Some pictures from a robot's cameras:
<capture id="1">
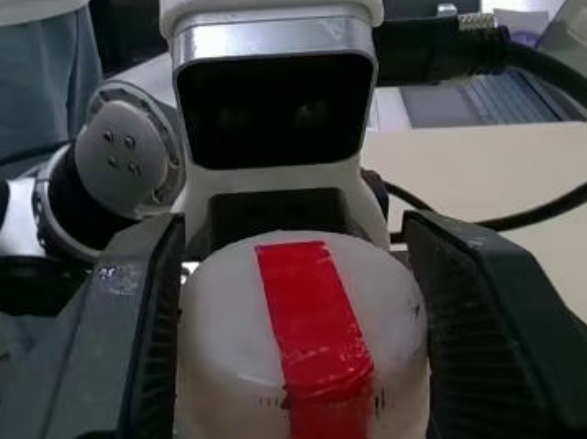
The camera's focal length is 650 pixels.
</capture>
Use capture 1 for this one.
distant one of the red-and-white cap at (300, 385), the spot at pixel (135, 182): spot at pixel (135, 182)
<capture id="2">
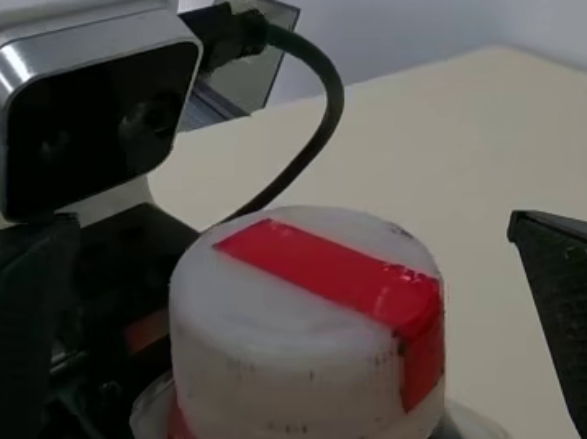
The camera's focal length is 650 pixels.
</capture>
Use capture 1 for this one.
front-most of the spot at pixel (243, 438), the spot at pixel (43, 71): spot at pixel (243, 438)
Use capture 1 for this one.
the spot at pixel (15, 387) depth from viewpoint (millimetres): 63
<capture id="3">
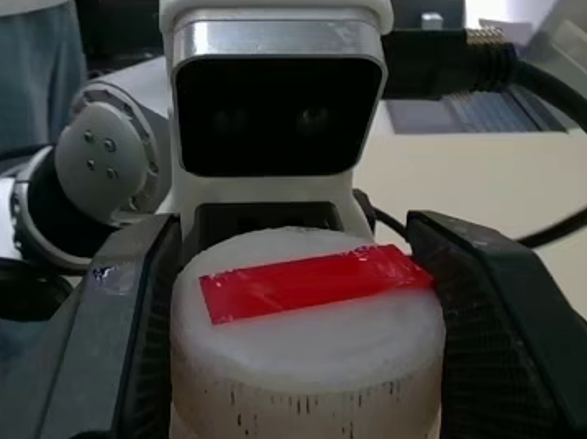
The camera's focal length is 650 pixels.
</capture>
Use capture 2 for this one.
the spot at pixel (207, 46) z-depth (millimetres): 140
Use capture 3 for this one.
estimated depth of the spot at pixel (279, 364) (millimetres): 79
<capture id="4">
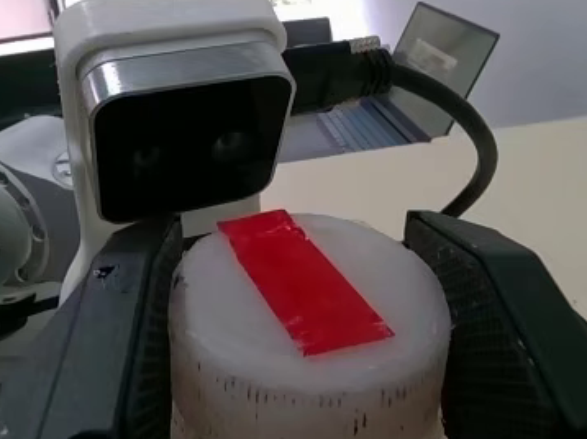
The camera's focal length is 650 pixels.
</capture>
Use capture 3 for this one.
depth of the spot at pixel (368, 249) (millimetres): 97
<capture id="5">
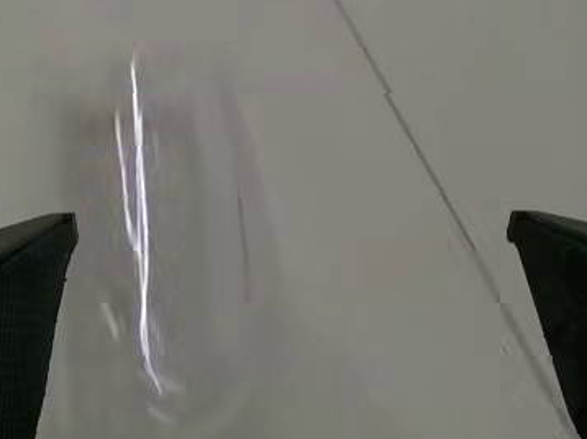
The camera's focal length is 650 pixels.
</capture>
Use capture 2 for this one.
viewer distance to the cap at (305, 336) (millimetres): 81
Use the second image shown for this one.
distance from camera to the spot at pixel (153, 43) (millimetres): 117
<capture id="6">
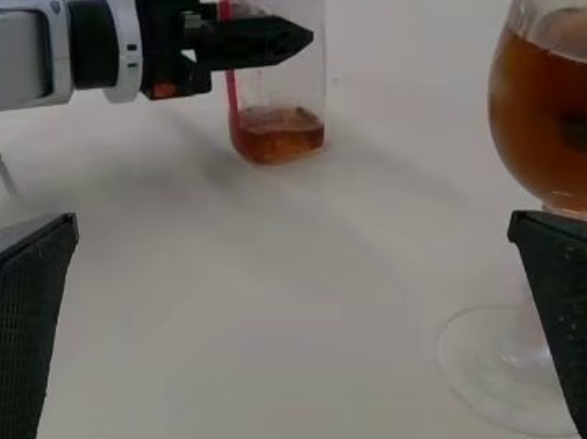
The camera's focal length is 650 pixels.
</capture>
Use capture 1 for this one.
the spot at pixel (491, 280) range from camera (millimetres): 76
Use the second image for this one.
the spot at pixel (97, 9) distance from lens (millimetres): 117
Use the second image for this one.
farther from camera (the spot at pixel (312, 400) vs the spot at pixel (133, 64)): spot at pixel (133, 64)
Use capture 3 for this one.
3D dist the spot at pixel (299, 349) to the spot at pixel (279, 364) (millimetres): 3
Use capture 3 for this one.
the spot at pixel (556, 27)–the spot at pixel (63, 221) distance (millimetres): 951
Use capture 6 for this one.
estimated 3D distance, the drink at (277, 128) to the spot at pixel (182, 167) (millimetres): 64
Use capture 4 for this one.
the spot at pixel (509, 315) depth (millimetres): 72
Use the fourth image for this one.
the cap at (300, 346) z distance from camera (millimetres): 77
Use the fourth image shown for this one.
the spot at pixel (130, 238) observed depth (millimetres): 87
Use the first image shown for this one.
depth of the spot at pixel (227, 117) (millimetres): 141
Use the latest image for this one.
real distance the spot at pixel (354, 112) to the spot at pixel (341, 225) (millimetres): 134
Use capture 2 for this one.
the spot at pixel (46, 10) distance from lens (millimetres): 109
